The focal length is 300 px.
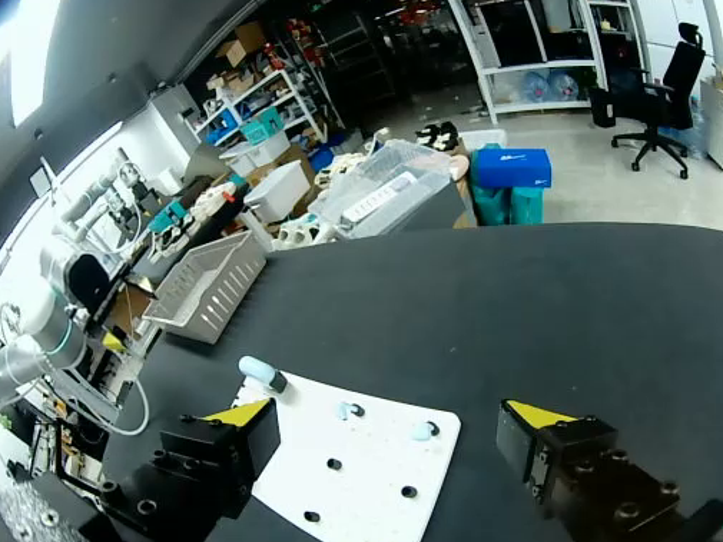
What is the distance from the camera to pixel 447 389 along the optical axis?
0.263m

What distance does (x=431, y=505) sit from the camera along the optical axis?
18.3 cm

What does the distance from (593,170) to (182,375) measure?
227.7 cm

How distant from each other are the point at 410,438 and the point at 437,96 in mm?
4270

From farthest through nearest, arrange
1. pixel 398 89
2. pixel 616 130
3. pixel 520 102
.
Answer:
pixel 398 89 → pixel 520 102 → pixel 616 130

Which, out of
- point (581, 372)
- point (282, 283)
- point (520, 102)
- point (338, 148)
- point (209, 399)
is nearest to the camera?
point (581, 372)

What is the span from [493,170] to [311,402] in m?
1.153

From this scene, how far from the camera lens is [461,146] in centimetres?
121.1

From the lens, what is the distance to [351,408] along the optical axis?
271mm

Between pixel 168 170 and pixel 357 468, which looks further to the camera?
pixel 168 170

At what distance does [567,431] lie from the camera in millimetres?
62

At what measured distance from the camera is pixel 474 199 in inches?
50.12

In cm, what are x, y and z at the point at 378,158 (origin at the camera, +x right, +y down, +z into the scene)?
(4.8, -35.1, 88.8)

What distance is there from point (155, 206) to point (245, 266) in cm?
119.0

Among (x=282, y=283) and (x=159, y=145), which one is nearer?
(x=282, y=283)

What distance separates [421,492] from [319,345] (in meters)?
0.232

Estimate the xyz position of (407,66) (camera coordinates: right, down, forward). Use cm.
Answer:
(54.9, -283.3, 342.6)

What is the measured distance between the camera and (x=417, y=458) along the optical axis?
8.62 inches

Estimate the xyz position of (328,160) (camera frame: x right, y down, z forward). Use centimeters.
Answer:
(-39.8, -128.5, 334.6)

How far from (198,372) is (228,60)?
4.931 metres

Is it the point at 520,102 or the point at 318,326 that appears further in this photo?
the point at 520,102

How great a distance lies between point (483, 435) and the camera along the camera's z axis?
215 mm

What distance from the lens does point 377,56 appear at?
3343 millimetres
